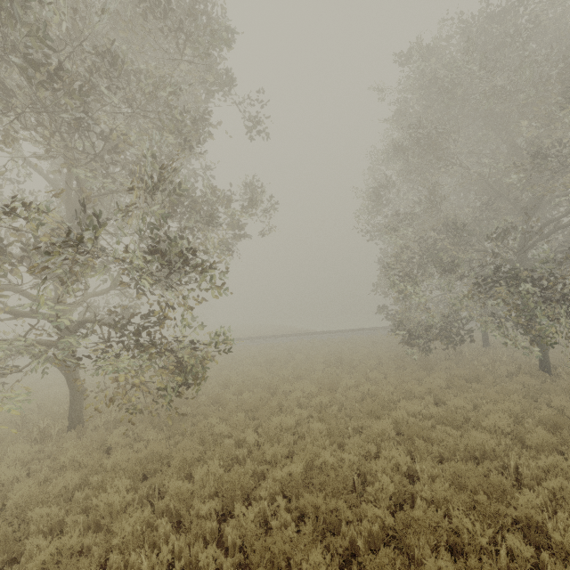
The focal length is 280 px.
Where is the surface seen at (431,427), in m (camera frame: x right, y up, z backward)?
(4.29, -4.15, -8.34)

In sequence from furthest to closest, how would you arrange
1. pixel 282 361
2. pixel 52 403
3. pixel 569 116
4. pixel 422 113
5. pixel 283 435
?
pixel 282 361 > pixel 422 113 > pixel 52 403 > pixel 569 116 > pixel 283 435

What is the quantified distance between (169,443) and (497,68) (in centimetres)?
1851

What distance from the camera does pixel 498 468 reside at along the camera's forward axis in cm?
611

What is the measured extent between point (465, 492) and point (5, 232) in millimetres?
14146

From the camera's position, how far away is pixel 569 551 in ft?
12.6

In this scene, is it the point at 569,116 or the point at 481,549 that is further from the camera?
the point at 569,116

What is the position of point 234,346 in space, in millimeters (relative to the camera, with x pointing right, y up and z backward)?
(-4701, -5699, -26625)

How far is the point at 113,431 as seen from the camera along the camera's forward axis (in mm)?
9336

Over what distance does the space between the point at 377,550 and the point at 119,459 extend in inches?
234

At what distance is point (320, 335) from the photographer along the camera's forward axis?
99.0 feet

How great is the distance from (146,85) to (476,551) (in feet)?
35.1

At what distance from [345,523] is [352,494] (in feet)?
2.64

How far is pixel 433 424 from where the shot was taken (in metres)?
8.37

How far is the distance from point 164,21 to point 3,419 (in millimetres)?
13629

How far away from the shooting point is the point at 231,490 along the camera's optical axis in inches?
216

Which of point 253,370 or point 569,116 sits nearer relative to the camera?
point 569,116

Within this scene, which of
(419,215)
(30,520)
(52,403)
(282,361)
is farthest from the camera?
(282,361)

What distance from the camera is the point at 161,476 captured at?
630cm

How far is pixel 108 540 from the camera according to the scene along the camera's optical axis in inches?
190

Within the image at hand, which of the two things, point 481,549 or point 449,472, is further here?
point 449,472
